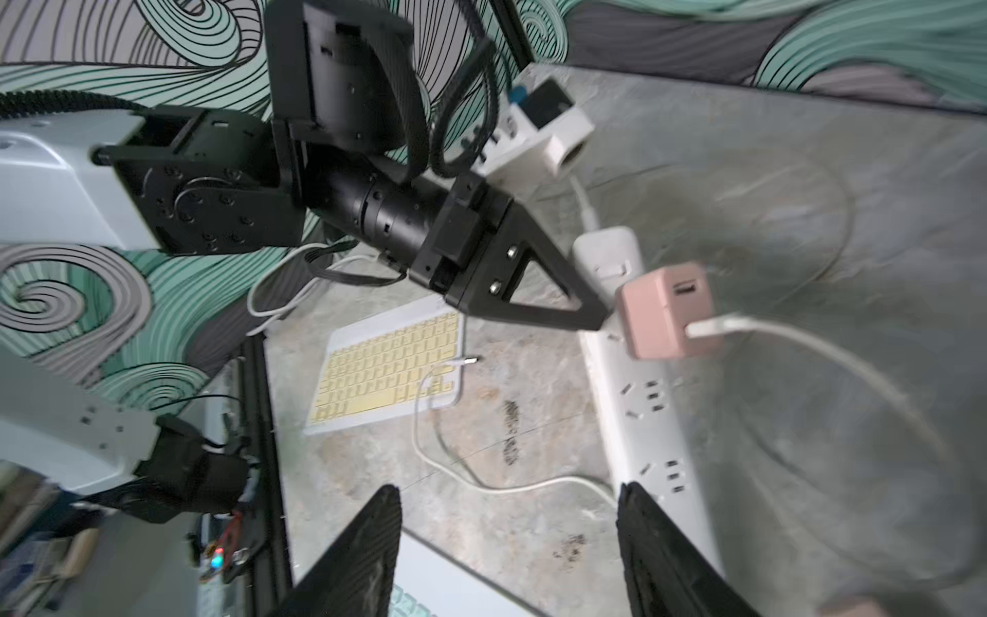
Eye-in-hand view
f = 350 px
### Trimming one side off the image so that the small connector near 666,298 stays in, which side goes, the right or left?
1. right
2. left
2.

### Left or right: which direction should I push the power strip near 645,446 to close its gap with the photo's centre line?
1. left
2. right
1.

